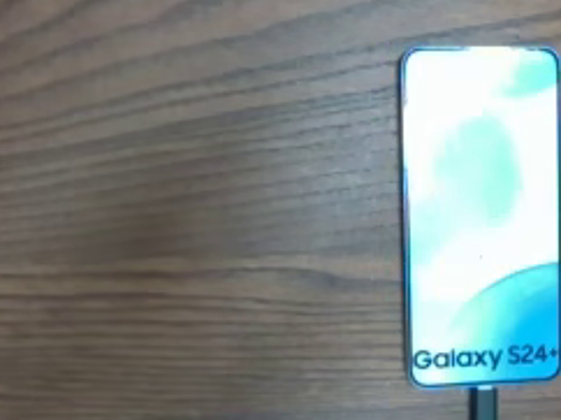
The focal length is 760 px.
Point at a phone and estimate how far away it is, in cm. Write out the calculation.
Location: (481, 93)
Edges: (482, 47), (482, 384)
Size in pixels = 384 − 47 = 337 px
Physical size ≈ 15.6 cm
Depth = focal length × physical size ÷ size in pixels = 760 × 15.6 ÷ 337 = 35.2 cm
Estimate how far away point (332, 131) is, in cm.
34.9
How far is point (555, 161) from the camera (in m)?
0.352
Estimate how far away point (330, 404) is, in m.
0.356
